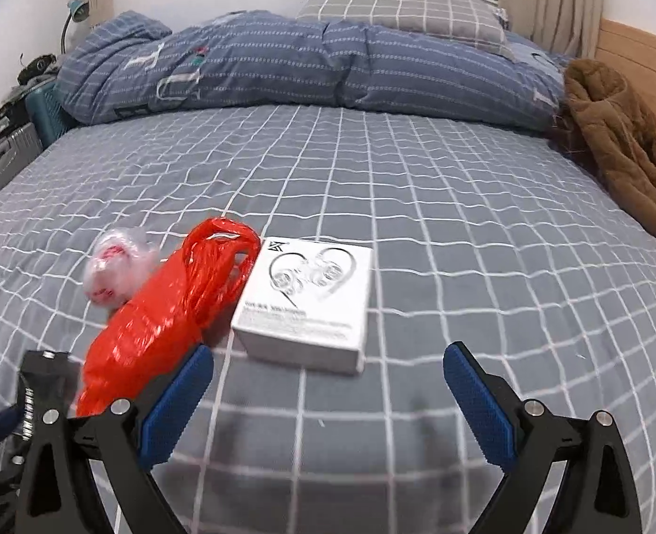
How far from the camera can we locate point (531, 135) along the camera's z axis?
62.4 centimetres

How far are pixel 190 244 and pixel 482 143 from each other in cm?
58.1

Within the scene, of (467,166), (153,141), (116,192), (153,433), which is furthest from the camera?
(153,141)

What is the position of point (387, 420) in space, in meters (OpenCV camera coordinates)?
(0.033, 0.087, 0.146)

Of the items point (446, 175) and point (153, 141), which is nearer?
point (446, 175)

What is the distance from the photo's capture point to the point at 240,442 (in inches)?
5.26

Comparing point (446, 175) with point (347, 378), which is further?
point (446, 175)

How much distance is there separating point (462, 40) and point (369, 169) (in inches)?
22.81

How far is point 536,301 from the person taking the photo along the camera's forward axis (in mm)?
206

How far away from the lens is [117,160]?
423 mm

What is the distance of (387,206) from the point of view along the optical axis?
298 millimetres

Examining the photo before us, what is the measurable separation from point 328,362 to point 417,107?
63.3 cm

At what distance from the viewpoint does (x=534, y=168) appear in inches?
17.40

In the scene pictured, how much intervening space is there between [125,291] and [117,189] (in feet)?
0.92

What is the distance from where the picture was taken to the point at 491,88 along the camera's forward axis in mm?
522

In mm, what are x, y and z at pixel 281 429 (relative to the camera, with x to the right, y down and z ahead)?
(-26, 90, 142)

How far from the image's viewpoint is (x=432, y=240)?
0.843ft

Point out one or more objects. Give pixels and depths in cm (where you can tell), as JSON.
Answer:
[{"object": "brown coat", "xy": [630, 148]}, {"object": "folded blue duvet", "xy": [300, 73], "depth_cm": 53.6}, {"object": "red bag", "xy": [159, 327], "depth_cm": 13.2}, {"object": "checked pillow", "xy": [399, 7]}, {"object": "white earphone box", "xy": [305, 304], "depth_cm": 15.7}]
